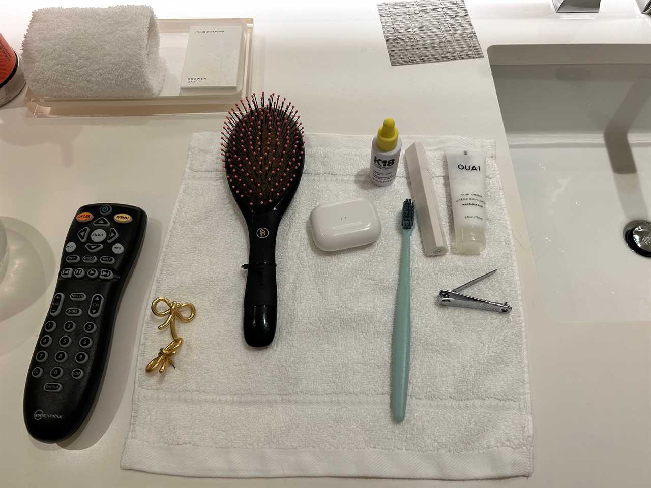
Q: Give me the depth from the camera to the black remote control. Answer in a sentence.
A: Its depth is about 406 millimeters.
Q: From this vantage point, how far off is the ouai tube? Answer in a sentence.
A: It's roughly 465 millimeters from the lens.
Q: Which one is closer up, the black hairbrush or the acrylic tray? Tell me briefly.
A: The black hairbrush, by the look of it.
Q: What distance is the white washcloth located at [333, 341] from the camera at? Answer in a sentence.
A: I'd say 423 millimeters.
